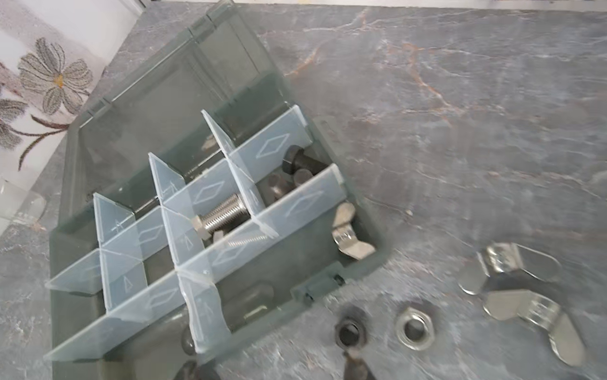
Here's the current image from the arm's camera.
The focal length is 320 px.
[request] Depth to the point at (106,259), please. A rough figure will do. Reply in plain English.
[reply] Its depth is about 11 in.
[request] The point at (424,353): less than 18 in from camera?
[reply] Yes.
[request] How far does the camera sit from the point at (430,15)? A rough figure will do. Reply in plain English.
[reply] I'd estimate 13 in.
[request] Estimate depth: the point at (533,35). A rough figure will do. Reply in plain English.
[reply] Somewhere near 12 in.
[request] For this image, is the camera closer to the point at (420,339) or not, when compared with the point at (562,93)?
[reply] Yes.
